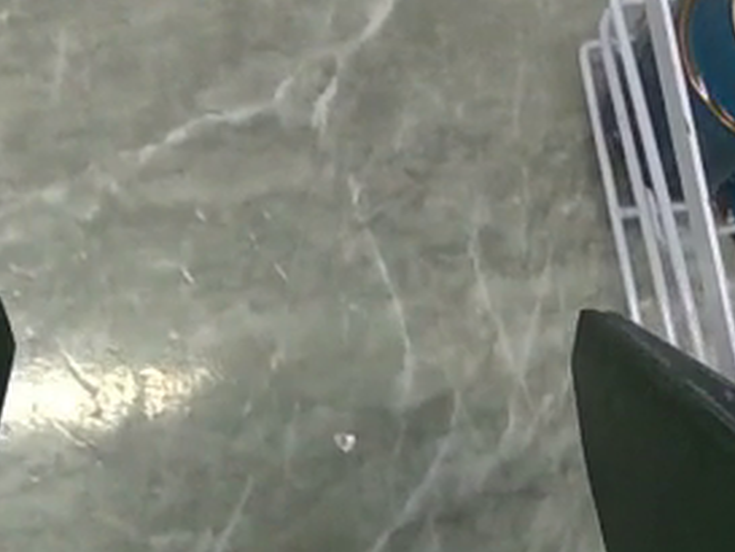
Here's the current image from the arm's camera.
Input: Say the depth of point [432, 181]. Measure in mm.
Output: About 385 millimeters.
Input: Depth reading at point [617, 391]? Measure in mm.
Output: About 132 millimeters.
Input: Find the distance between point [74, 362] and the camera. Measure in mm.
Output: About 356 millimeters.
Input: How far away from the viewer does point [165, 359] sit? Measure in mm.
Output: About 361 millimeters.
Input: Give the depth of point [582, 521] relative to the camera. Measure in mm.
Output: About 377 millimeters.
